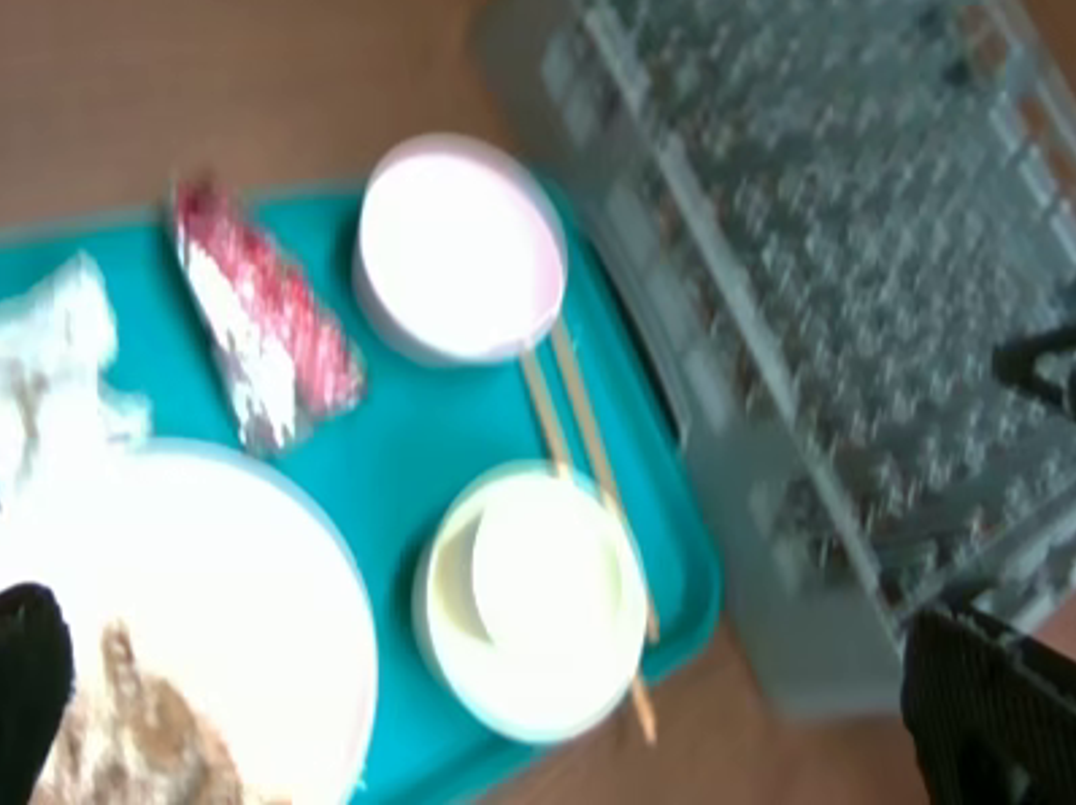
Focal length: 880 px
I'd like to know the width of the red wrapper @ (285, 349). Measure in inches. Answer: Close to 2.0 inches.
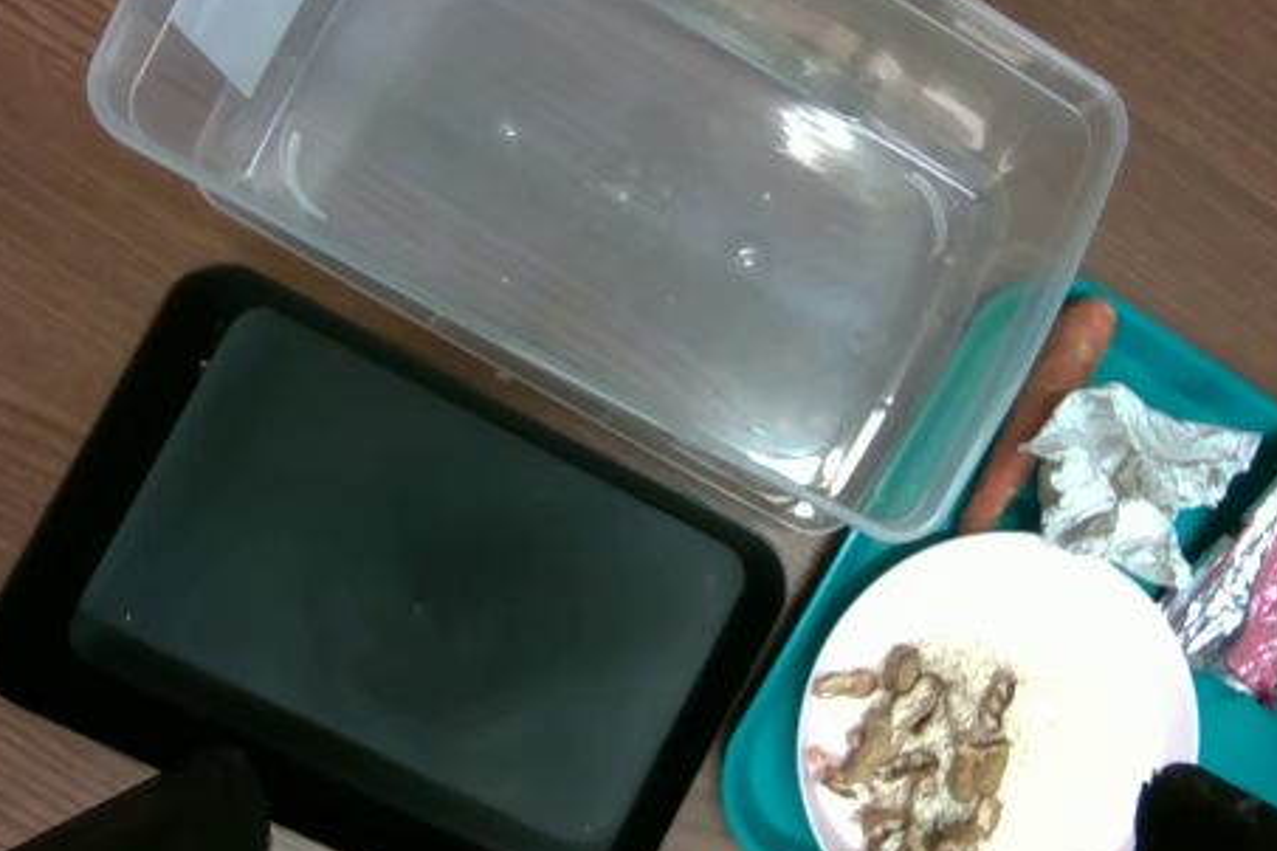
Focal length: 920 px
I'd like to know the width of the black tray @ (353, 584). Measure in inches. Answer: Close to 7.7 inches.
